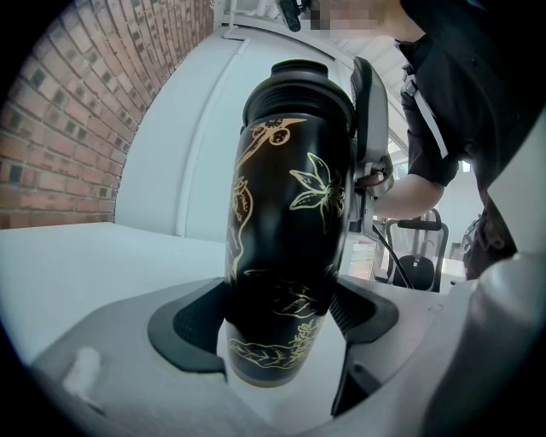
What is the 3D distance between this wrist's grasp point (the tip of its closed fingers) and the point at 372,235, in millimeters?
104

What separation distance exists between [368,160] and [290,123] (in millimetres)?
85

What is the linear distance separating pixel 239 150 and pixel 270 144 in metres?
0.029

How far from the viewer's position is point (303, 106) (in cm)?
5.9

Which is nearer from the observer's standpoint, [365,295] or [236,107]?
[365,295]

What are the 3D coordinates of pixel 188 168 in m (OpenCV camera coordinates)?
(-0.389, -0.213, 0.499)

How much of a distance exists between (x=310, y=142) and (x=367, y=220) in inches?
3.87

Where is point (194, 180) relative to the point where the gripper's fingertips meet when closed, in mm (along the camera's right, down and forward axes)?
(-373, -212, 403)

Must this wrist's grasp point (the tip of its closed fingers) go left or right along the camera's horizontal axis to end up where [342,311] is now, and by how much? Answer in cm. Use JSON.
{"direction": "right", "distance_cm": 4.6}

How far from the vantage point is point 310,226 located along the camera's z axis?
7.3 cm

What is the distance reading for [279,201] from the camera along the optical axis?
0.073 meters

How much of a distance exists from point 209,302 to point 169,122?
823 mm

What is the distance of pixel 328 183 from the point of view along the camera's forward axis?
0.074m

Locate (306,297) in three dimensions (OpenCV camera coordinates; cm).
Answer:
(2.1, 5.4, 7.6)

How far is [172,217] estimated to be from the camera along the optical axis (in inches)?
18.98

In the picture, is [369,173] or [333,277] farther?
[369,173]

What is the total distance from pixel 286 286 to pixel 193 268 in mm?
530

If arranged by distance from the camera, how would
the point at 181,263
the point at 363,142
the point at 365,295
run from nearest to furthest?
the point at 365,295 < the point at 363,142 < the point at 181,263

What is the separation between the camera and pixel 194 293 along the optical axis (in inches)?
2.70

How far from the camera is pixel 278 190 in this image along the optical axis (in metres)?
0.073

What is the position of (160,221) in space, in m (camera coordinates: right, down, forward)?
(-0.513, 0.025, 0.466)

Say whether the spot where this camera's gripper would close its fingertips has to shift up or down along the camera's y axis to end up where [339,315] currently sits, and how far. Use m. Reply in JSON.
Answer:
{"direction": "down", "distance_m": 0.030}

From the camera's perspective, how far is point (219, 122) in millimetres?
535

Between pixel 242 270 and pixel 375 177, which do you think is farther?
pixel 375 177

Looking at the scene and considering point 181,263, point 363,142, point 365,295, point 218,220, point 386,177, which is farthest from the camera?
point 218,220

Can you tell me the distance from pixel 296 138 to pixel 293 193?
0.114 ft

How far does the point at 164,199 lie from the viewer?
1.544ft
